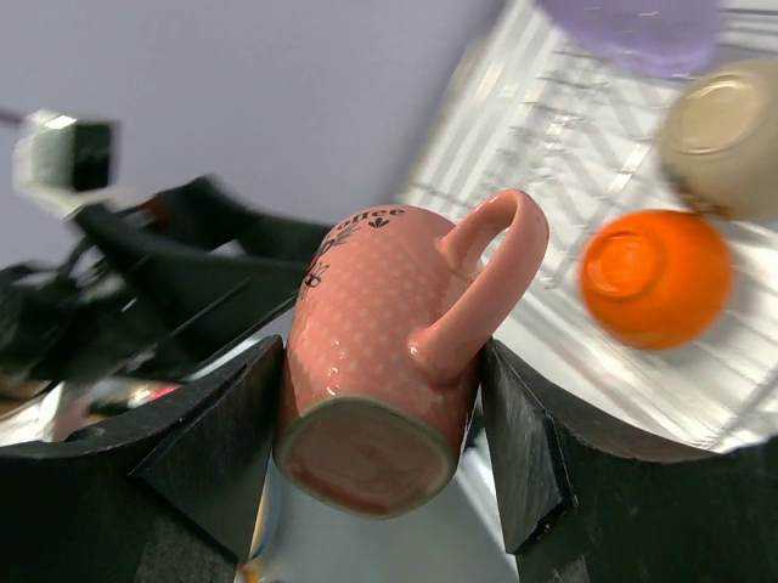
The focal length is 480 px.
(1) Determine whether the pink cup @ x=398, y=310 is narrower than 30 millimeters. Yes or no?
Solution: No.
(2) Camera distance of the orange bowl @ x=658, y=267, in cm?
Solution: 34.0 centimeters.
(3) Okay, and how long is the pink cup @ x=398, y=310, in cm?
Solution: 9.1 centimeters.
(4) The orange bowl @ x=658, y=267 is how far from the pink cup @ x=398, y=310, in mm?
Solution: 285 millimeters.
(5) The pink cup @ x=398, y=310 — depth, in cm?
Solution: 12.5 centimeters.
